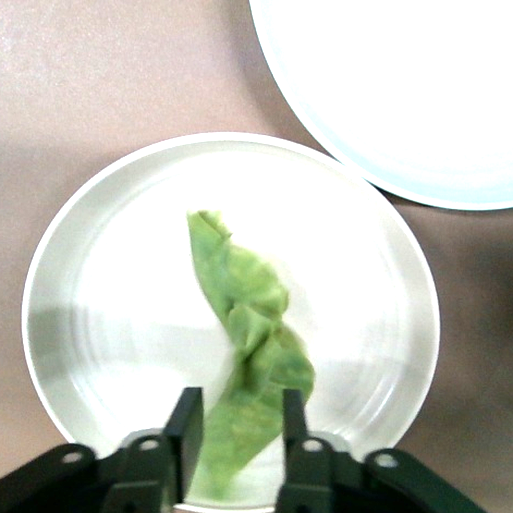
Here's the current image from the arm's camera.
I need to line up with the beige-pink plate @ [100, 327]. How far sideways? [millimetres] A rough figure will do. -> Left 75 mm
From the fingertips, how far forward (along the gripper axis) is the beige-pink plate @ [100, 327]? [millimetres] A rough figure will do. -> 53 mm
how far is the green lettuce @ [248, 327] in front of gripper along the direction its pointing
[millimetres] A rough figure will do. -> 47 mm
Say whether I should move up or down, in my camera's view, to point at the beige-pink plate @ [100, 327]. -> Up
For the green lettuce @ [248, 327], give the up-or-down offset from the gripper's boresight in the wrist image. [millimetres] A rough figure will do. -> Up 28 mm
